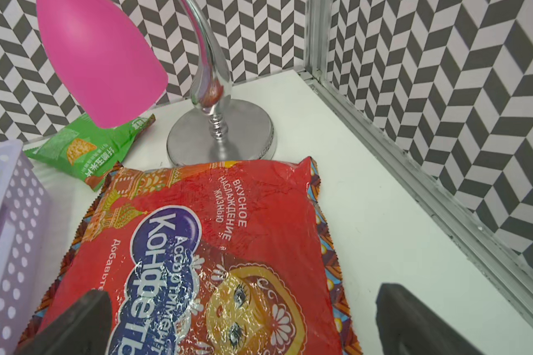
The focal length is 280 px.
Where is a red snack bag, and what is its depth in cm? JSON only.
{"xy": [215, 256], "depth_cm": 21.8}
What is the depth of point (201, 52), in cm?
28.4
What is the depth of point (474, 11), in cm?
25.2
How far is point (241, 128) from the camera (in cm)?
36.9
